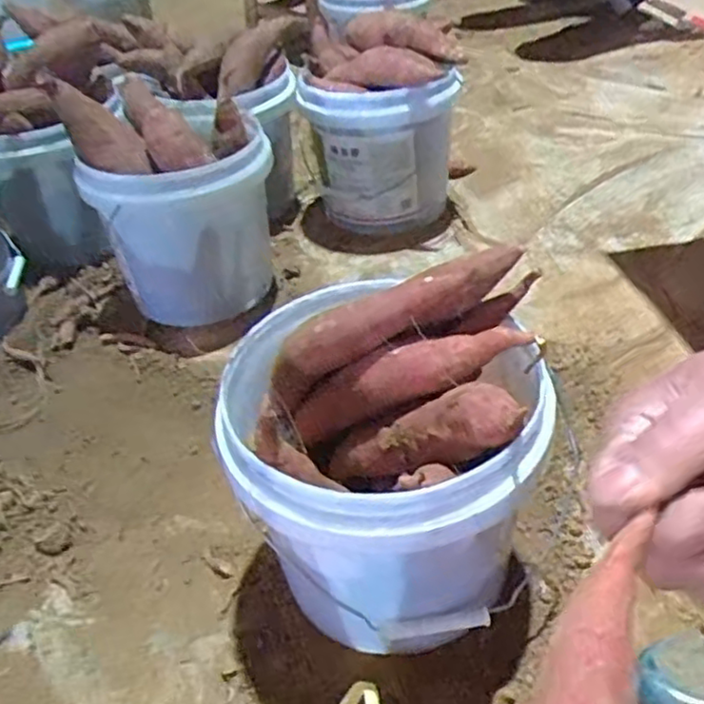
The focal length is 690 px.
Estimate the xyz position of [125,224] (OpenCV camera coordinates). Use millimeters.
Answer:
(-243, -137, 738)

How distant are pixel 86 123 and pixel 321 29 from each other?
40.8 centimetres

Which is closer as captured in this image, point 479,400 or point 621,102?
point 479,400

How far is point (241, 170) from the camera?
0.73 meters

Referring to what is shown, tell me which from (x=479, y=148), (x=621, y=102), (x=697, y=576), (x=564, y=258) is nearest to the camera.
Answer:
(x=697, y=576)

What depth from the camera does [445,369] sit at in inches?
16.10

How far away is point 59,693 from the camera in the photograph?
491mm

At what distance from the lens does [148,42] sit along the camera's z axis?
0.98 m

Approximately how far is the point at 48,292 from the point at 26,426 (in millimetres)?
254

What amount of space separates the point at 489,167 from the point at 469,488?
2.838ft

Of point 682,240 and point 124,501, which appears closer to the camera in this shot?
point 124,501

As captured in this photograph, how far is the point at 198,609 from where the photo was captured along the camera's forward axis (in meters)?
0.53

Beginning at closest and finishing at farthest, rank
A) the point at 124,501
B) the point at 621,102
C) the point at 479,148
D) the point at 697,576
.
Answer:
the point at 697,576
the point at 124,501
the point at 479,148
the point at 621,102

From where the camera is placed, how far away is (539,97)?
1424 mm

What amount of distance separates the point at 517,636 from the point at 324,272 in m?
0.55

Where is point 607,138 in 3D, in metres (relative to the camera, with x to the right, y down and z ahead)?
(0.445, -0.372, 1.202)

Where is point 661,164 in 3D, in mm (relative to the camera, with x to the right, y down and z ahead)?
(494, -300, 1100)

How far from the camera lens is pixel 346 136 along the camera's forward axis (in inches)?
34.74

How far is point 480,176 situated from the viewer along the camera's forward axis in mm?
1095

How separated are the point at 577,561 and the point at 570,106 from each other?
1.08 m

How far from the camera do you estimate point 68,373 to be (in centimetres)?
78.2

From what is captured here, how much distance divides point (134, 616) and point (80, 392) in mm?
297

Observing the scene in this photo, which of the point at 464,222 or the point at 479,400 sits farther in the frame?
the point at 464,222
